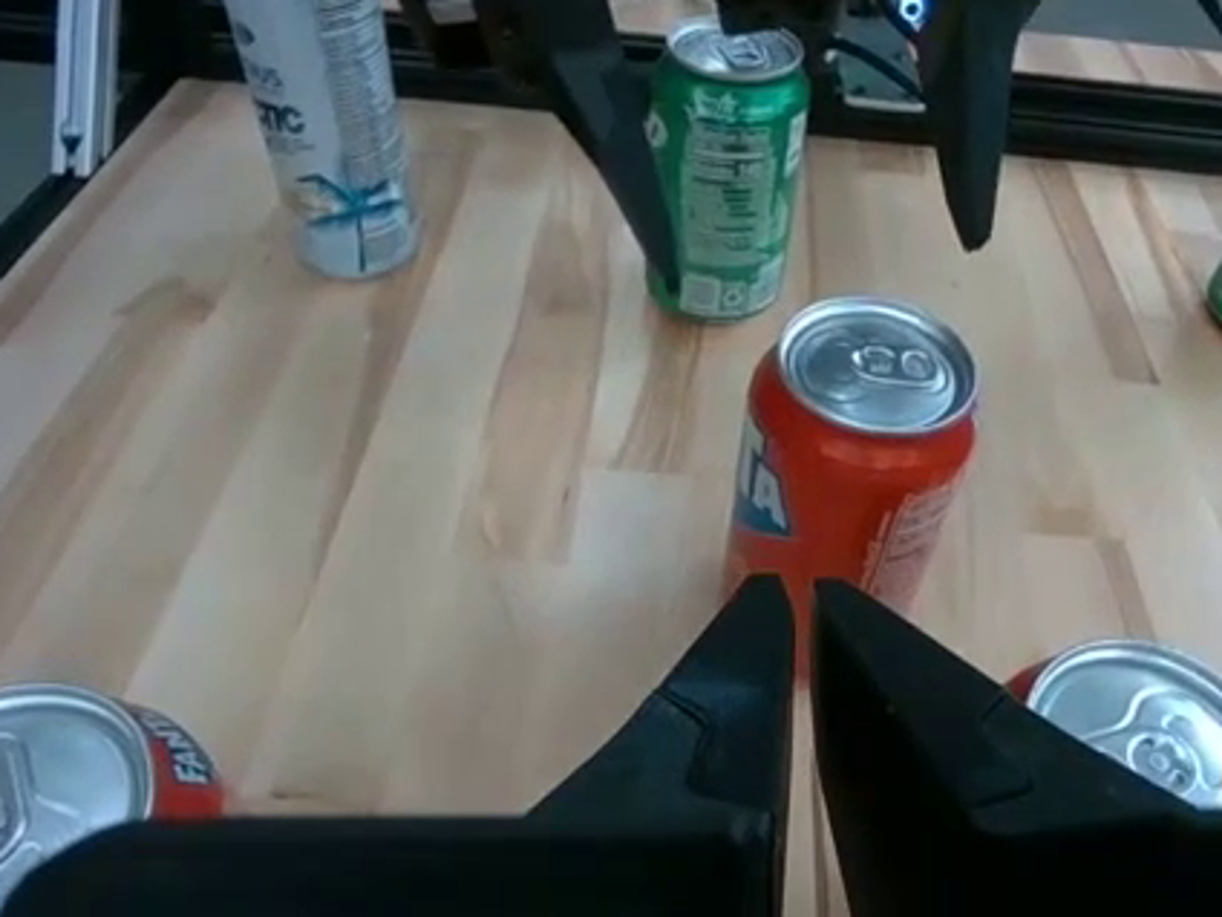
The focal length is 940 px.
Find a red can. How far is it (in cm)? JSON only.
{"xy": [860, 431], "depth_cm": 23.9}
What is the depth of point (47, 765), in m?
0.163
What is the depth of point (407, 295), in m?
0.442
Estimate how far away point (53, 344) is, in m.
0.399
